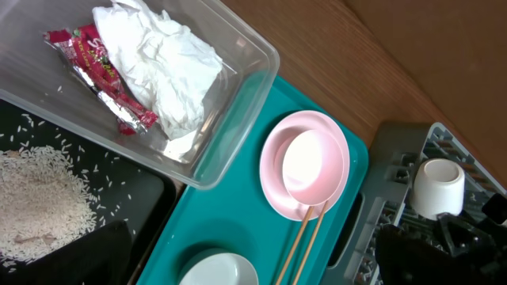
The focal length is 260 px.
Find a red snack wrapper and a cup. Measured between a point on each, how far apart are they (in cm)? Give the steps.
Red snack wrapper: pixel (78, 43), depth ≈ 27.1 cm
Cup: pixel (439, 182), depth ≈ 42.1 cm
Difference across the image ≈ 52.1 cm
Depth difference = 42.1 − 27.1 = 15.0 cm
Total distance = √(difference across the image² + depth difference²) = √(52.1² + 15.0²) = 54.2 cm
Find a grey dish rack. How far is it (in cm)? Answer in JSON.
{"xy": [407, 143], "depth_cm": 46.7}
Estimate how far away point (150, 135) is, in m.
0.336
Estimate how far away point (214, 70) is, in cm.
35.5
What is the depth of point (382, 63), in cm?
52.9
